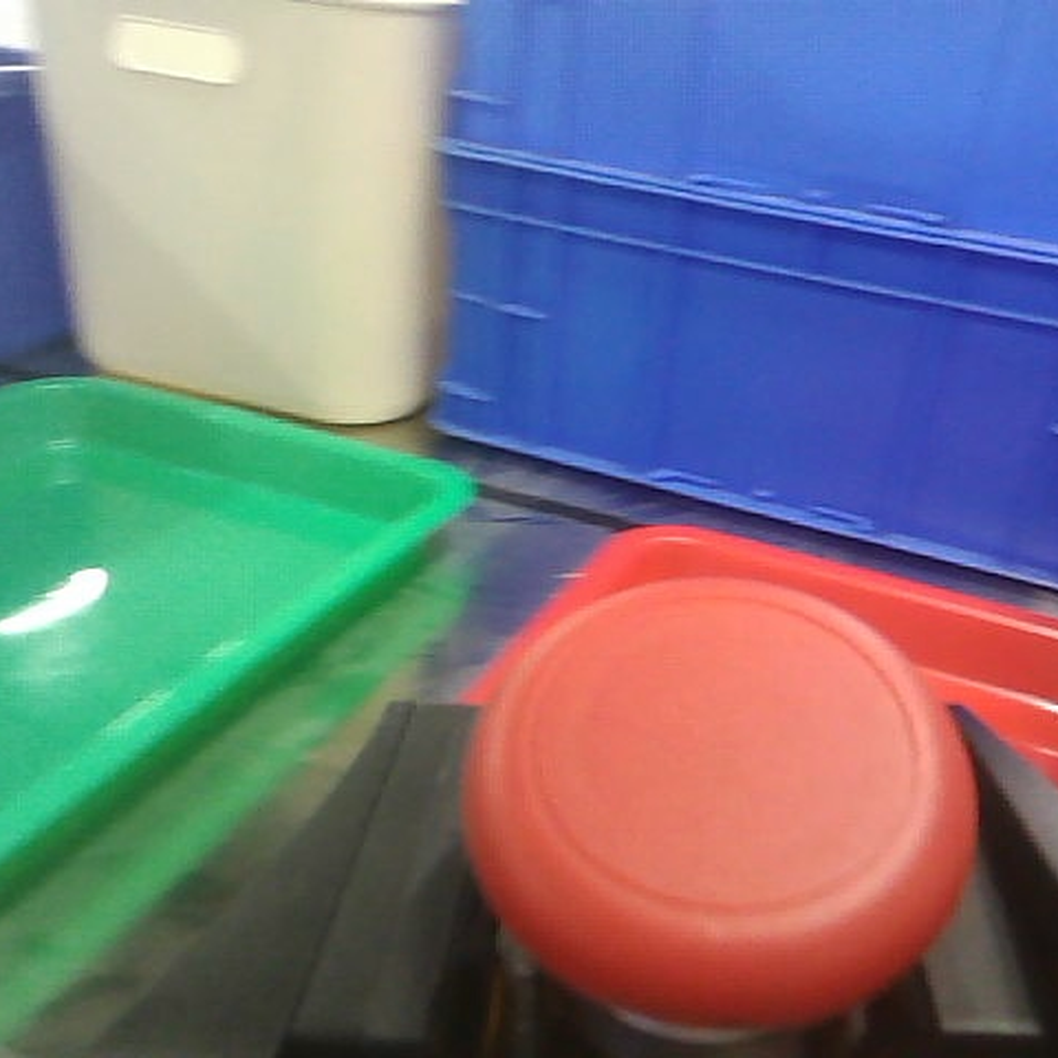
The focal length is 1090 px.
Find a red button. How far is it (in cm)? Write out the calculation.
Position in the image: (721, 787)
Endpoints: (466, 802), (973, 802)
Apparent size = 973 - 466 = 507 px
Real size ≈ 3.8 cm
Distance = focal length * real size / apparent size = 1090 * 3.8 / 507 = 8.2 cm
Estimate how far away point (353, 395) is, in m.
0.634
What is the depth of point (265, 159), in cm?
57.5
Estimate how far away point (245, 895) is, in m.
0.080
